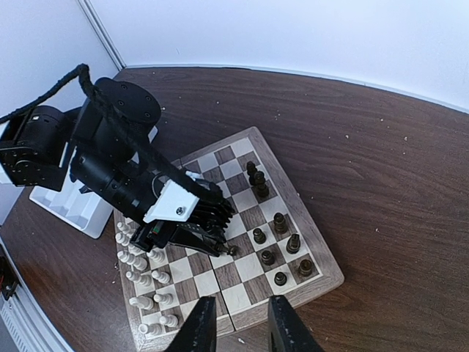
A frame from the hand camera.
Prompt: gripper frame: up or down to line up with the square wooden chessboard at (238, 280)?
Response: Move down.

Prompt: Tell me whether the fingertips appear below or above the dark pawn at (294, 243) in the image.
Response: The fingertips appear below the dark pawn at (294, 243) in the image.

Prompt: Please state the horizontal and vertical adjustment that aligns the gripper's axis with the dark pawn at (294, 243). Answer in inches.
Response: It's 2.4 in right and 3.6 in down.

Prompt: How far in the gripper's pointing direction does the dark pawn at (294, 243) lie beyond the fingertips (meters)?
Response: Approx. 0.150 m.

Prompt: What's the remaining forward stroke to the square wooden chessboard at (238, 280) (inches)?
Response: About 5.9 in, forward only.

